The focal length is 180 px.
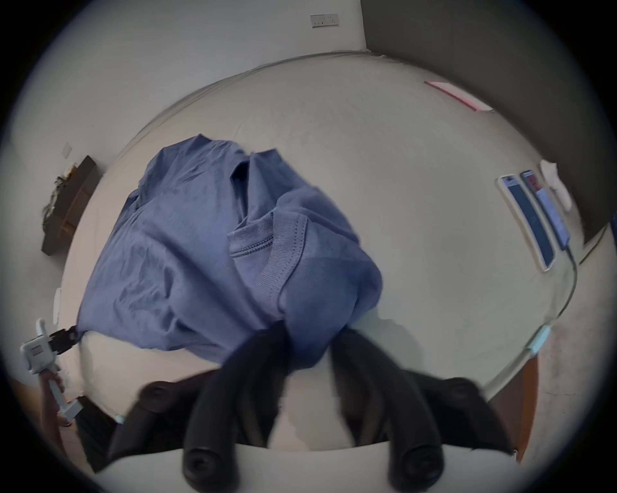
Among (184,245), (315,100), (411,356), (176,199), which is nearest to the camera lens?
(411,356)

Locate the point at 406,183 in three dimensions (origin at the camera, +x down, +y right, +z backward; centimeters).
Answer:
(-7.1, 11.0, -17.7)

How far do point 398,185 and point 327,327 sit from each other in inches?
6.49

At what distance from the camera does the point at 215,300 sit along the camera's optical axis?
0.480 feet

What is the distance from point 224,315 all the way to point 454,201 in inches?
10.34

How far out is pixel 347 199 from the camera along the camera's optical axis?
180mm

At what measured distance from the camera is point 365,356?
69 mm

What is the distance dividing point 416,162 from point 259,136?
9.60 inches

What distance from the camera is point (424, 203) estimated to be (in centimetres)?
16.4

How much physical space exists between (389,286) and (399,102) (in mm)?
371

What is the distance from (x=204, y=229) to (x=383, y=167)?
22.1 cm

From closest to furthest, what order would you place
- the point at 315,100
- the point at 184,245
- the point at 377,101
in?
the point at 184,245 → the point at 377,101 → the point at 315,100

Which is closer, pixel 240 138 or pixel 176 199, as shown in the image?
pixel 176 199

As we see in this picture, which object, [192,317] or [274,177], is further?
[274,177]

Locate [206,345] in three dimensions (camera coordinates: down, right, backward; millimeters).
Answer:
(95, -98, -142)

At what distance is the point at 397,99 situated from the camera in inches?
10.75

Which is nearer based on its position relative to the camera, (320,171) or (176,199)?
(320,171)

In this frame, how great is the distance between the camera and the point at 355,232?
16.1 centimetres

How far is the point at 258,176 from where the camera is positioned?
178mm

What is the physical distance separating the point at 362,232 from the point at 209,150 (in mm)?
295

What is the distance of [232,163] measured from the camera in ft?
0.725

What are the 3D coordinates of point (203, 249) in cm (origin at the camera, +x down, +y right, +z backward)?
(0.3, -11.3, -17.7)

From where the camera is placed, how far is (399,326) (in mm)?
124
